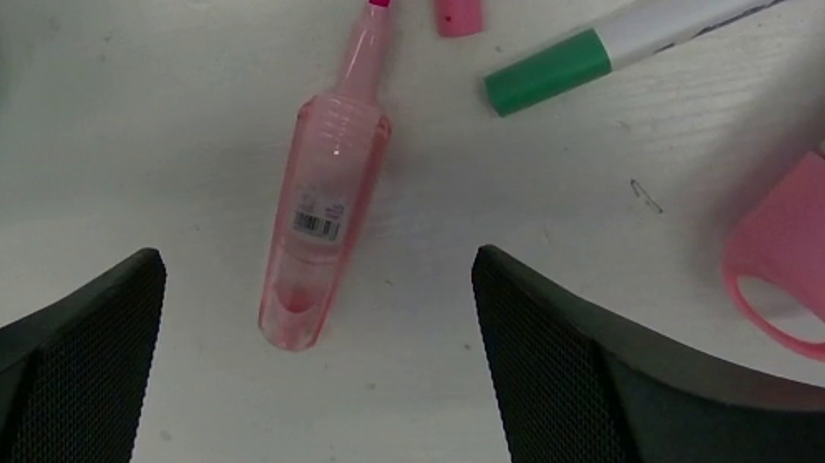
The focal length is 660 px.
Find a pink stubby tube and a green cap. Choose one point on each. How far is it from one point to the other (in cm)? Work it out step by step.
Pink stubby tube: at (342, 126), depth ~ 18.2 cm
Green cap: at (575, 60), depth ~ 16.5 cm
Difference in the image plane ~ 6.1 cm
Depth difference = 18.2 - 16.5 = 1.7 cm
Straight-line distance = sqrt(difference in the image plane**2 + depth difference**2) = sqrt(6.1**2 + 1.7**2) = 6.3 cm
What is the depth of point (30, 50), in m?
0.207
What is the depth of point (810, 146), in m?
0.167
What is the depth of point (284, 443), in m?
0.236
